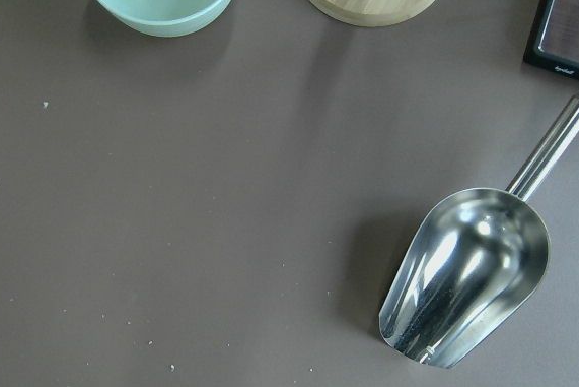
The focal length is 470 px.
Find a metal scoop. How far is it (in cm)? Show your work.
Position in the image: (475, 262)
Opposite edges: (459, 192), (542, 275)
Apparent size = √((542 - 459)² + (275 - 192)²) = 117 px
Real size ≈ 8.7 cm
Depth = focal length × real size / apparent size = 470 × 8.7 / 117 = 34.9 cm
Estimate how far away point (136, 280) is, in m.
0.40
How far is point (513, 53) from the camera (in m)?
0.42
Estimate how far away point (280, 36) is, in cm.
42.5
